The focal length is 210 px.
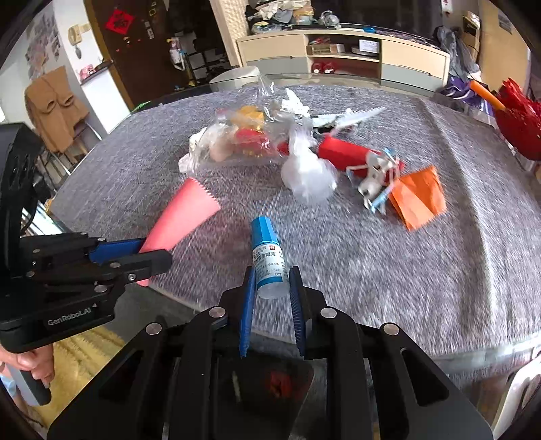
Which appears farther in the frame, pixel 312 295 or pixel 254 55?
pixel 254 55

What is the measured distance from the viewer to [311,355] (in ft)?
0.205

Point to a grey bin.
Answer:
(271,386)

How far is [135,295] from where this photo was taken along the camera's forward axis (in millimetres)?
145

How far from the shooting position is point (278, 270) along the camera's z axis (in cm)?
11.5

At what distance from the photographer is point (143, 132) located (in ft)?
1.185

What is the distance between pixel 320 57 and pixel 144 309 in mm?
1674

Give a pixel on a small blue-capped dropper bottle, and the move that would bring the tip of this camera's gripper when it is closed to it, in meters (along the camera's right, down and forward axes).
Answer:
[269,261], offset (-0.002, -0.014, -0.009)

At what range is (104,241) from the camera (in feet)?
0.425

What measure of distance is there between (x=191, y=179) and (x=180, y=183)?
0.237ft

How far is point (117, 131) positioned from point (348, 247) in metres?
0.671

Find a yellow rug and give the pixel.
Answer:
(81, 359)

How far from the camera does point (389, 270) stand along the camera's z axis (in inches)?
4.82

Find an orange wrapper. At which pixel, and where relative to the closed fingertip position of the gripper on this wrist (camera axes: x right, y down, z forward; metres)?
[419,196], offset (0.116, -0.057, 0.002)

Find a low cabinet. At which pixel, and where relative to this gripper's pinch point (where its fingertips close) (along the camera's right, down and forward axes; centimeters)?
[338, 51], offset (48.4, -125.0, 91.3)

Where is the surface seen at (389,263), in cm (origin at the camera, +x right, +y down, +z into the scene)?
(8.2, 2.8, 12.5)

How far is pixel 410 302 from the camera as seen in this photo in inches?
4.16

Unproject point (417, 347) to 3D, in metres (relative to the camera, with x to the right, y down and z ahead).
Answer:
(0.052, 0.044, 0.050)

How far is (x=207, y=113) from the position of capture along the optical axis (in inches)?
12.82

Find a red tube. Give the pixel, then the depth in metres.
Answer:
[348,152], 0.168 metres

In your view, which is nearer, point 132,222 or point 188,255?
point 188,255

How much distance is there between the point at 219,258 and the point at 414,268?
14.3 centimetres
